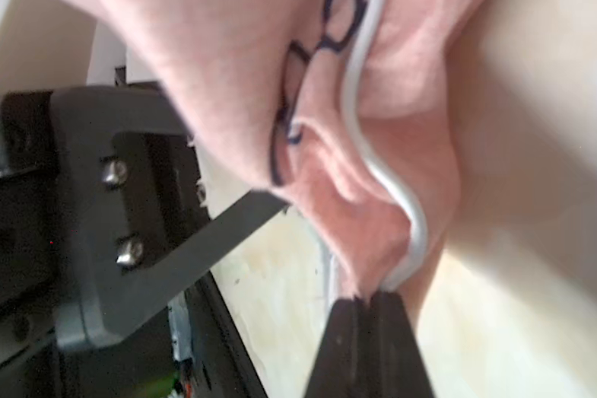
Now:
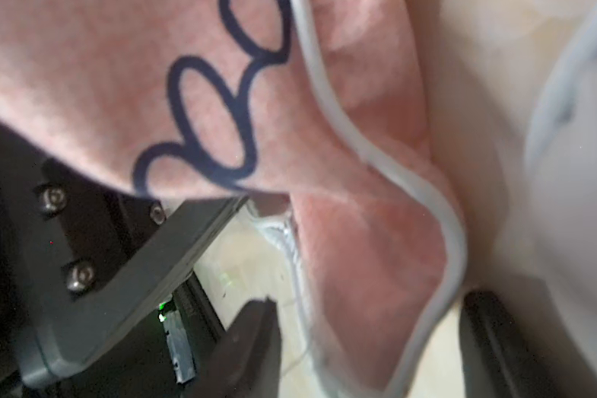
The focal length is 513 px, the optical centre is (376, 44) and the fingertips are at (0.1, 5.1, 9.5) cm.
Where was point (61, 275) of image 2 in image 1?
[115, 248]
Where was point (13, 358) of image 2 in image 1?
[51, 317]
